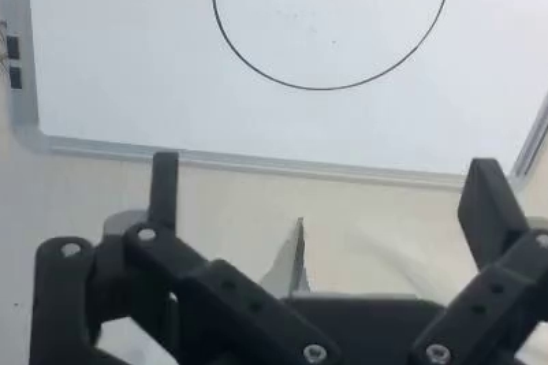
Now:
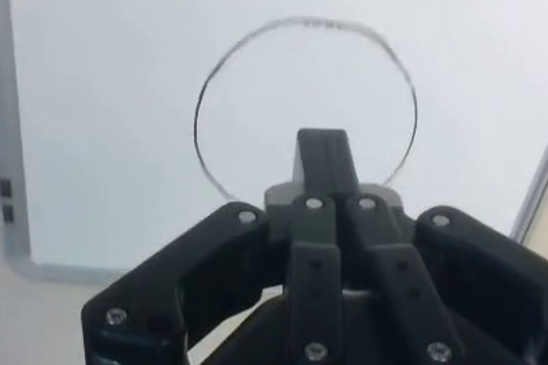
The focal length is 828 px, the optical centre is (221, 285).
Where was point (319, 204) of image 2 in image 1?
moved
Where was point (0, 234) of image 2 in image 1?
[7, 100]
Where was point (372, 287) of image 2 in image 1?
moved
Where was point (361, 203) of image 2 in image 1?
moved
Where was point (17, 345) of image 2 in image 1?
[23, 225]
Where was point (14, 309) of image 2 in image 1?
[21, 186]
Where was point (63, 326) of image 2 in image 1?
[71, 205]
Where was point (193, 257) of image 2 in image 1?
moved
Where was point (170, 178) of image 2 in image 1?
[184, 42]
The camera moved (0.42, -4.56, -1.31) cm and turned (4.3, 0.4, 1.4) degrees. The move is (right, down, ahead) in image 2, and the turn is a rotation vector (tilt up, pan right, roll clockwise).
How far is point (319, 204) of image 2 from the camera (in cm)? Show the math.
In image 1: it moved, so can't triangulate
Depth ≈ 18.5 cm
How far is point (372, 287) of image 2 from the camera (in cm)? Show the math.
In image 1: it moved, so can't triangulate
Depth ≈ 15.2 cm
